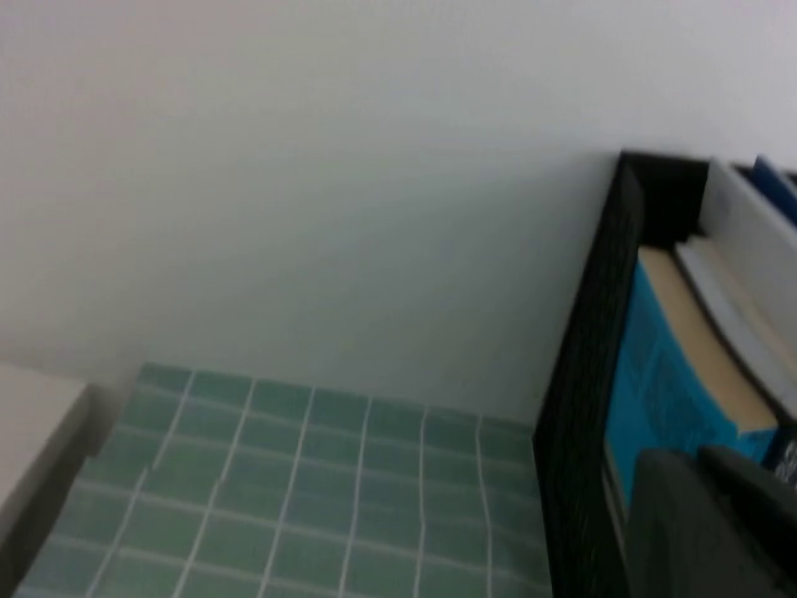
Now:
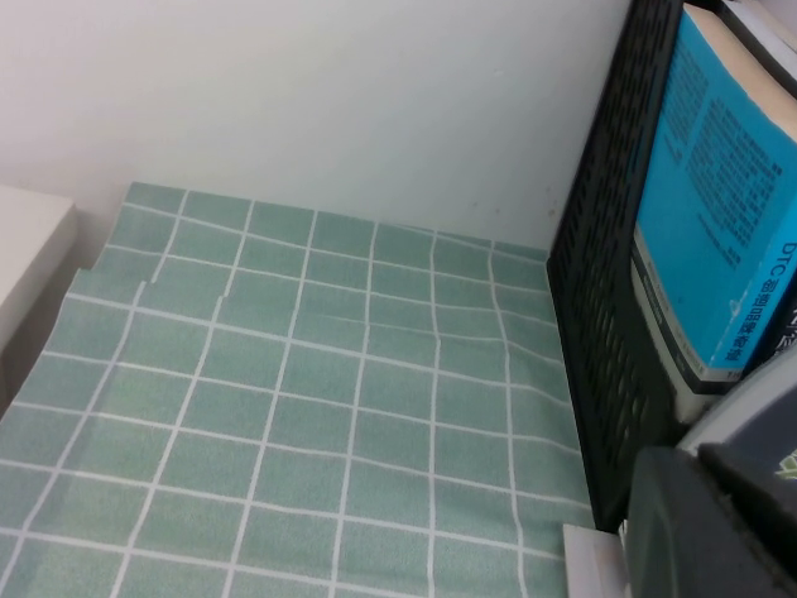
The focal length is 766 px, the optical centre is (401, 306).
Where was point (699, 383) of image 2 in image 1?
out of view
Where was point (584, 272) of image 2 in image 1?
[562, 461]
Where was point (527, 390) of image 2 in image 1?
[508, 576]
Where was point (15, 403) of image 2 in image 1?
[21, 590]
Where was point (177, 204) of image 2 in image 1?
[184, 383]
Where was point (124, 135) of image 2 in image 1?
[140, 318]
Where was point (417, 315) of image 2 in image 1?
[405, 494]
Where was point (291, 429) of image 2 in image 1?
out of view
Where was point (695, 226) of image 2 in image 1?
hidden
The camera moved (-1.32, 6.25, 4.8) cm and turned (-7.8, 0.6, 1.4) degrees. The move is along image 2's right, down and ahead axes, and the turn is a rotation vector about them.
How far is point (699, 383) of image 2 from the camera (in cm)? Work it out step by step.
Match in image 1: out of view, so can't triangulate
Depth ≈ 38.2 cm
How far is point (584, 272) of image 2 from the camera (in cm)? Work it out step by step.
Match in image 1: (562, 461)
Lens distortion: small
Corrected for the turn = (562, 461) rotated by (7.8, -0.6, -1.4) degrees = (553, 351)
Parallax in y = 351 - 272 = 79 px
Pixels from centre = 351 - 306 = 45 px
Depth = (focal length * move down - pixels from centre * move ahead) / parallax = (766 * 6.25 - 45 * 4.8) / 79 = (4787.5 - 216) / 79 = 4571.5 / 79 = 57.9 cm
